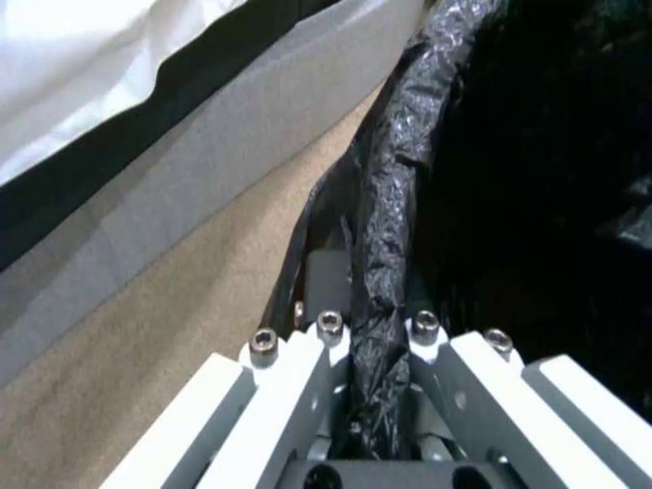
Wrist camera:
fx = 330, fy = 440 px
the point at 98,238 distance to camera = 410 mm
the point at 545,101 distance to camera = 188 mm
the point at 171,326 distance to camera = 472 mm
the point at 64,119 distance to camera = 237 mm
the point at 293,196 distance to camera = 619 mm
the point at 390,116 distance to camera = 119 mm
